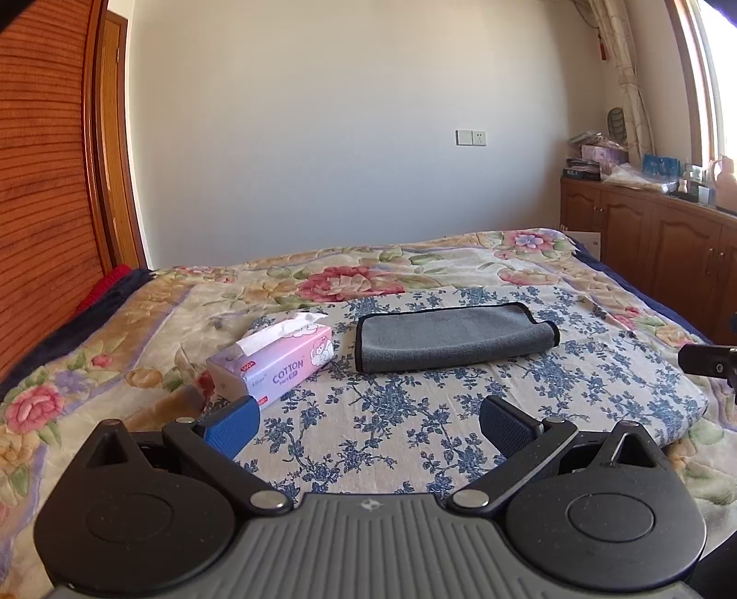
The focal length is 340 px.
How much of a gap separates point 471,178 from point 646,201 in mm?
933

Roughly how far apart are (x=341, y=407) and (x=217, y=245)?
1.67m

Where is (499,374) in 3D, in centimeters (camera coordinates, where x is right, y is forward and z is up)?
(16.2, 41.4, -7.1)

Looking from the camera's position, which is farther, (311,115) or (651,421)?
(311,115)

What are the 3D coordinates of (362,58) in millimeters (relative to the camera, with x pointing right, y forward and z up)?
(-47, 1376, 1324)

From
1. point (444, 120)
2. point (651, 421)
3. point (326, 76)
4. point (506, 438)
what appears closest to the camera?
point (506, 438)

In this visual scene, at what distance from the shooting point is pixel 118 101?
1.20 m

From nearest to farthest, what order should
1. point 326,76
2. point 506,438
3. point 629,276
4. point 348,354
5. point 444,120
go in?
point 506,438 < point 348,354 < point 629,276 < point 326,76 < point 444,120

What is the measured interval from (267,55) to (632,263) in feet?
6.72

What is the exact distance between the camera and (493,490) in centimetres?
6.2

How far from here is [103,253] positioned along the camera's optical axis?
2.456 feet

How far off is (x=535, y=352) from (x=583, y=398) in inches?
4.55

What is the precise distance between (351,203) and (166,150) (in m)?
1.10

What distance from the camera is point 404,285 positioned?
0.82 metres

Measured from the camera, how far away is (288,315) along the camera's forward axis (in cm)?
65.6

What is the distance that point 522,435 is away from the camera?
0.330ft

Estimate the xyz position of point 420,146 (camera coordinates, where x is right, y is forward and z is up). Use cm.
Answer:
(25.2, 160.1, 89.2)

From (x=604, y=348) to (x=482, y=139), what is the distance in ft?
5.07

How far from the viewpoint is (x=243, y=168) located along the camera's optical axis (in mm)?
1581

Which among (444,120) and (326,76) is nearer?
(326,76)

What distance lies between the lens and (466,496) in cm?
6.0

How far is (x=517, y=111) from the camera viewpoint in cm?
151.8
